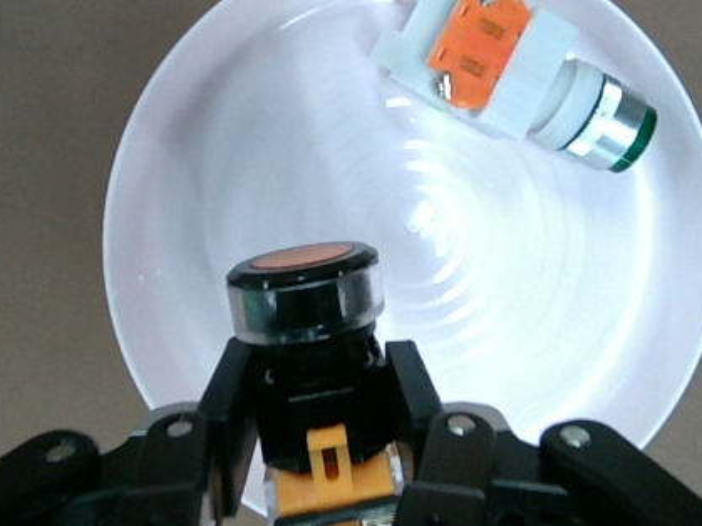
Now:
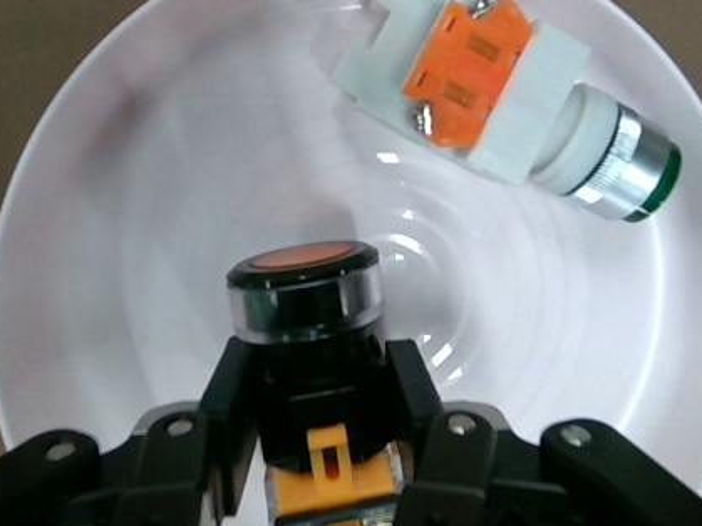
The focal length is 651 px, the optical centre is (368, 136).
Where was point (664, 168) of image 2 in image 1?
[641, 125]
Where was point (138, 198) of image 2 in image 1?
[214, 156]
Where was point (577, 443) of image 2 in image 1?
on the gripper
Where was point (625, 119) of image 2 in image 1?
[609, 86]
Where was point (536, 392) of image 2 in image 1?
[541, 319]
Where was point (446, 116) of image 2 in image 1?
[462, 84]
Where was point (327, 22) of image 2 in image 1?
[366, 11]
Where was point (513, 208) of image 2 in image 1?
[520, 164]
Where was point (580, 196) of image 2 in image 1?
[572, 150]
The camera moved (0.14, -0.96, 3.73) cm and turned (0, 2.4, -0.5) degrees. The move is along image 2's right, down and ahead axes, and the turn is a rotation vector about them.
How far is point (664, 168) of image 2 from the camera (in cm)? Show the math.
Same point in image 1: (641, 125)
Lens distortion: small
Corrected for the turn = (641, 125) rotated by (0, -2.4, 0.5) degrees = (610, 127)
Disparity in x = 610 - 664 = -54 px
Pixels from centre = 610 - 368 = 242 px
Depth = (focal length * move right - pixels from centre * move ahead) / disparity = (651 * 0.14 - 242 * 3.73) / (-54) = (91.14 - 902.66) / (-54) = -811.52 / (-54) = 15.0 cm
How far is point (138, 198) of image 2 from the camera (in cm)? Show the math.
Same point in image 1: (214, 156)
Lens distortion: small
Corrected for the turn = (214, 156) rotated by (0, -2.4, 0.5) degrees = (185, 155)
Disparity in x = 185 - 138 = 47 px
Pixels from centre = 185 - 368 = -183 px
Depth = (focal length * move right - pixels from centre * move ahead) / disparity = (651 * 0.14 - (-183) * 3.73) / 47 = (91.14 - (-682.59)) / 47 = 773.73 / 47 = 16.5 cm
